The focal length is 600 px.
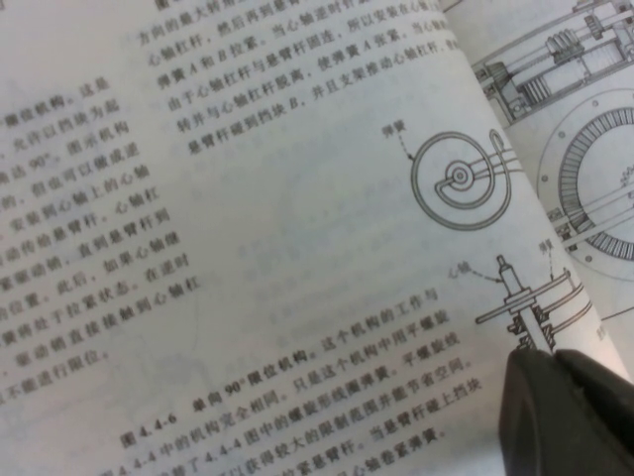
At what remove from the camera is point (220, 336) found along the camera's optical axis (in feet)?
0.438

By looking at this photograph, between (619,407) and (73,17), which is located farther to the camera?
(73,17)

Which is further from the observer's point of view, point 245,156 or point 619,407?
point 245,156

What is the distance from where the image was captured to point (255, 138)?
14.2cm

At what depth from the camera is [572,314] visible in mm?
144

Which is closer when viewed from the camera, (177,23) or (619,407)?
(619,407)

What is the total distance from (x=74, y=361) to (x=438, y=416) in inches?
3.17

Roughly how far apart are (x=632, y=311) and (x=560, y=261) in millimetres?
29

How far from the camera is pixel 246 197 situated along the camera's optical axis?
139 millimetres

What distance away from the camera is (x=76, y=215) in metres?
0.136

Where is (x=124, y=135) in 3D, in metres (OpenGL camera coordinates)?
(-0.044, 0.026, -0.141)

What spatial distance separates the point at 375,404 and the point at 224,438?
34 millimetres

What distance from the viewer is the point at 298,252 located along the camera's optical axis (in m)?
0.138

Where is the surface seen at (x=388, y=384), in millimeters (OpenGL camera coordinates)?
(17, -31, -134)

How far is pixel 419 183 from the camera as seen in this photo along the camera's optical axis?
0.143m

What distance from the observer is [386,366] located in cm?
13.5

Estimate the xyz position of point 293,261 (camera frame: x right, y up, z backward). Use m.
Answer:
(-0.005, -0.004, -0.137)

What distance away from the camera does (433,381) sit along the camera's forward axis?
5.34 inches

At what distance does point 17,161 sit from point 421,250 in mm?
95

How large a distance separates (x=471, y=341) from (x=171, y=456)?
71mm

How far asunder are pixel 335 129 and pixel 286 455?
75mm
